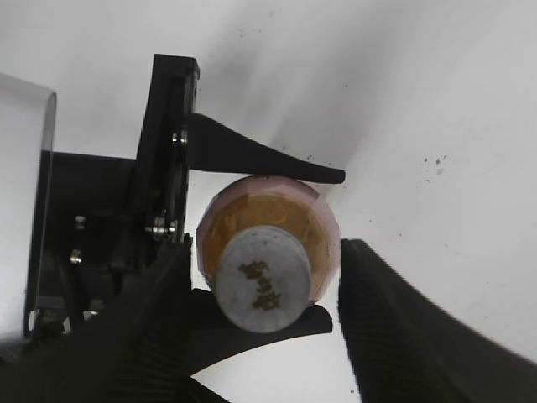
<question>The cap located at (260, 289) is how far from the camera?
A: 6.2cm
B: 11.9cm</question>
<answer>B</answer>
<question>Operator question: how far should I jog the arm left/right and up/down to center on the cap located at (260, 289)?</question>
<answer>0.2cm left, 0.3cm down</answer>
